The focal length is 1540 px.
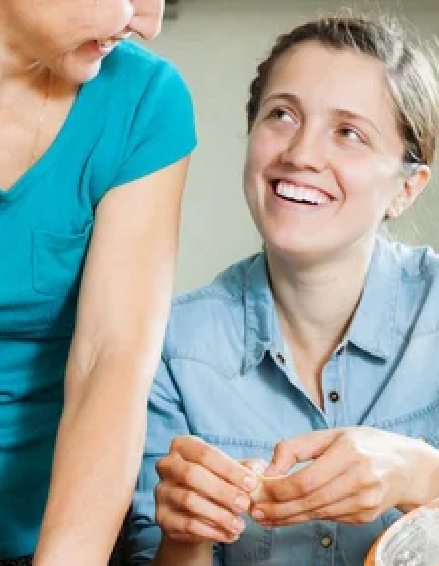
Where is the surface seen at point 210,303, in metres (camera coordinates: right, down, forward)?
(-0.01, 0.02, 1.83)

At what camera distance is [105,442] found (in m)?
1.31

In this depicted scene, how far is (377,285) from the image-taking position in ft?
5.92

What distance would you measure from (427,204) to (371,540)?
72.5 inches

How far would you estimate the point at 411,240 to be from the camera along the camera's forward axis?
3054mm

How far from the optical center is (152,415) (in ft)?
5.75

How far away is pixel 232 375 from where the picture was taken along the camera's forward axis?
1776 mm

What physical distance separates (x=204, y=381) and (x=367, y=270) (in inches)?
9.2

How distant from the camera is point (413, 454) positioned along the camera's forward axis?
1.52m

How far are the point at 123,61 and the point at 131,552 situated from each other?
527 millimetres

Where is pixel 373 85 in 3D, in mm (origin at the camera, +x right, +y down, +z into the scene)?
(178, -229, 1797)

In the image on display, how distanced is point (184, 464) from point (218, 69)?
2.18m

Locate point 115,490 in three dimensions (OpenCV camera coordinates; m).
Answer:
(-0.09, 0.17, 1.28)

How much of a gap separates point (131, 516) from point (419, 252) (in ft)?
1.64

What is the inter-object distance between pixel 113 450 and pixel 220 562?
17.5 inches

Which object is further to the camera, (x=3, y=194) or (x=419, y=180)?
(x=419, y=180)

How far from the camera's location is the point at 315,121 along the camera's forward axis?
69.6 inches

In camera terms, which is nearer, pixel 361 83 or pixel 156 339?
pixel 156 339

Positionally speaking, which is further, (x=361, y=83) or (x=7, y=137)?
(x=361, y=83)

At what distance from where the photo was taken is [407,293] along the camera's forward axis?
6.02 feet

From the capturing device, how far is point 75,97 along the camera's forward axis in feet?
4.88
